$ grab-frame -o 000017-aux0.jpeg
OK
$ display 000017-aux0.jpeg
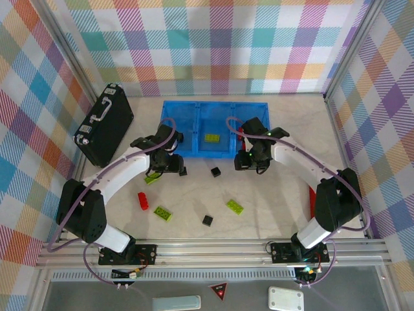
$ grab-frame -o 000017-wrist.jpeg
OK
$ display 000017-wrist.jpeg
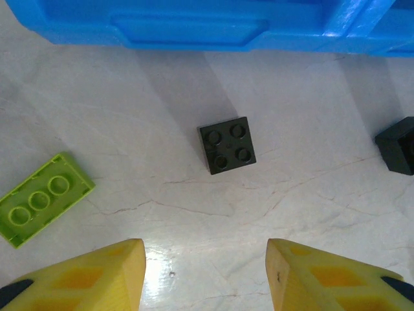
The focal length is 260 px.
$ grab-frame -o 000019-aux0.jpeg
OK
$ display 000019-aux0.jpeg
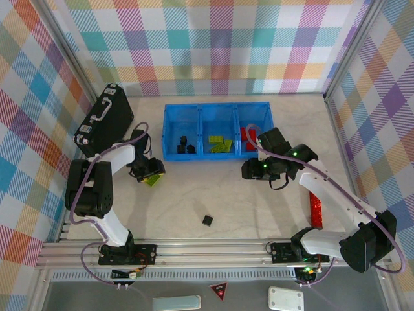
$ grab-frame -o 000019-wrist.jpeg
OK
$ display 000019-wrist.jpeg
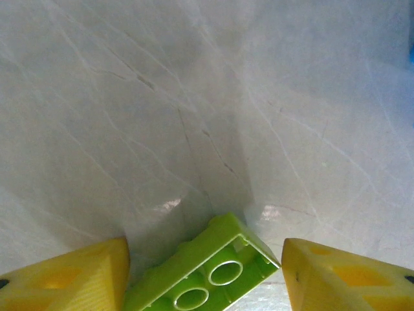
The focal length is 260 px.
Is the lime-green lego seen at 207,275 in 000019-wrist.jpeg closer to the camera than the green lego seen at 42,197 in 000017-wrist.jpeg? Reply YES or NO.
YES
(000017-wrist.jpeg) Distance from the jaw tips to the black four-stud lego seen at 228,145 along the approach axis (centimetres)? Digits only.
8.5
